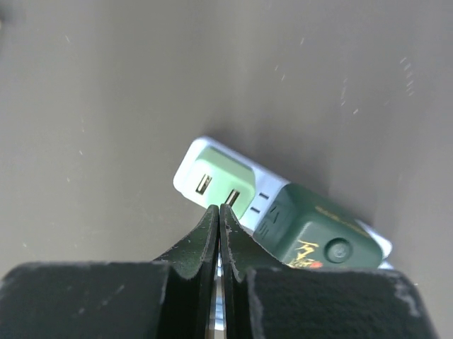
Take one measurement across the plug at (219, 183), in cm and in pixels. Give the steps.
Actual size ≈ 4.6 cm
Edges: (190, 168), (251, 201)
Apparent size = √((251 − 190)² + (201 − 168)²) = 69 px
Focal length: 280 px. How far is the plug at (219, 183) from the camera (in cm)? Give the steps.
Depth = focal length × actual size ÷ apparent size = 280 × 4.6 ÷ 69 = 18.7 cm
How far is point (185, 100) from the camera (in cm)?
21.5
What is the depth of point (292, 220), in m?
0.156
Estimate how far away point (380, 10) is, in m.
0.196
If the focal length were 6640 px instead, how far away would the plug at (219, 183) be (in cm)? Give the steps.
Depth = focal length × actual size ÷ apparent size = 6640 × 4.6 ÷ 69 = 442.7 cm
